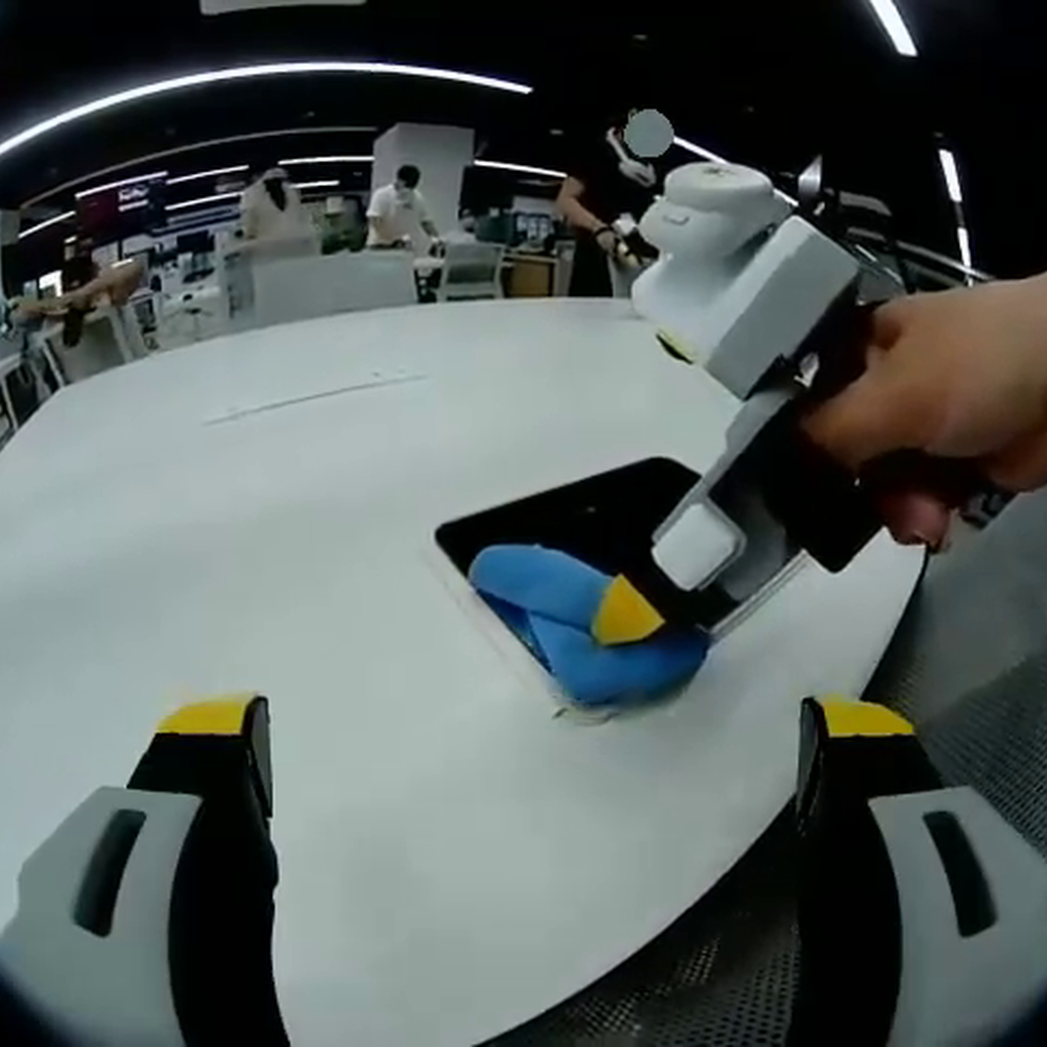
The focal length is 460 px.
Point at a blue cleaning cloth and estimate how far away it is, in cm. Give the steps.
Location: (542, 590)
Endpoints: (551, 673), (607, 579)
Span in the image = √((607 - 551)² + (673 - 579)²) = 109 px
Actual span ≈ 5.3 cm
Depth = focal length · actual span / span in the image = 460 · 5.3 / 109 = 22.4 cm
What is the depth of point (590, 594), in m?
0.220
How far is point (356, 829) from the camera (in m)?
0.148
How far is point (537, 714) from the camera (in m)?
0.202
